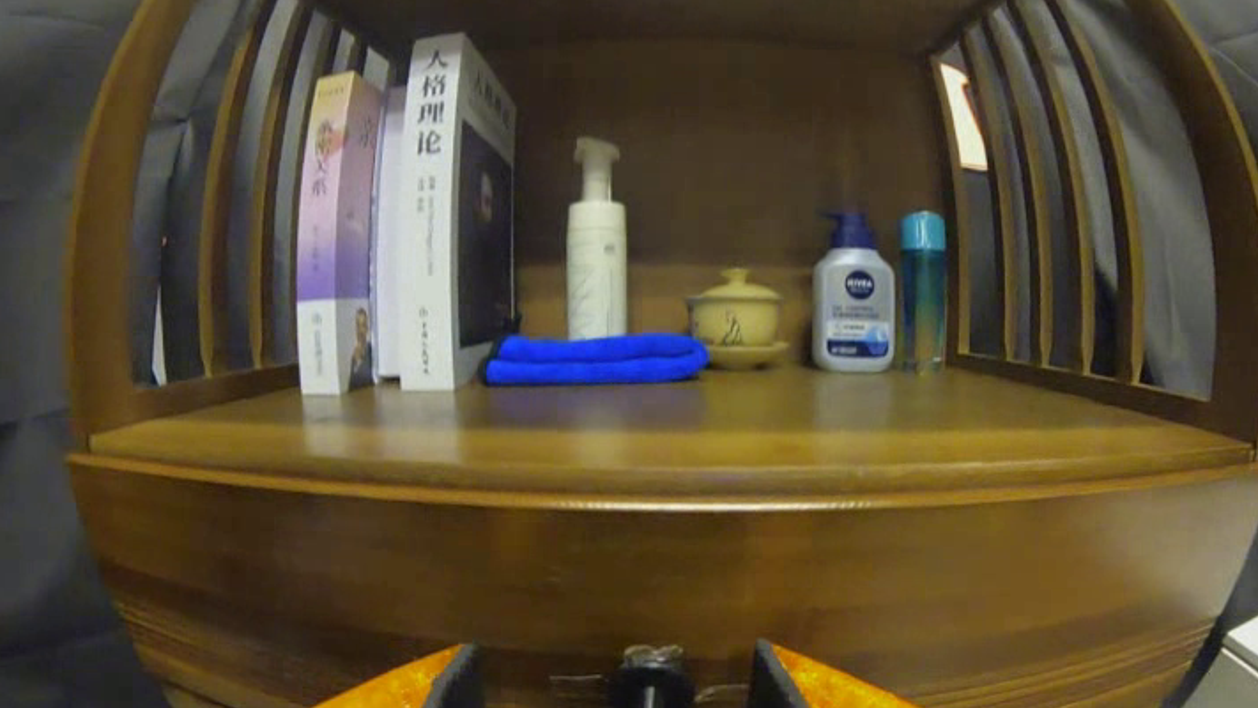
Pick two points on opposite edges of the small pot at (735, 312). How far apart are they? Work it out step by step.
Real size ≈ 6.5 cm
Edge pixels: (689, 307), (779, 307)
Size in the image = 779 - 689 = 90 px
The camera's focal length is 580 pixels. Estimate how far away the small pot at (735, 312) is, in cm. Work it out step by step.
Distance = focal length × real size / size in the image = 580 × 6.5 / 90 = 41.9 cm
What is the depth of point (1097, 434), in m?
0.19
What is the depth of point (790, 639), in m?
0.17
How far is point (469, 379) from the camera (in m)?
0.35
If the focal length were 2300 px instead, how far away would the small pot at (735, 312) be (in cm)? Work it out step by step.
Distance = focal length × real size / size in the image = 2300 × 6.5 / 90 = 166.1 cm
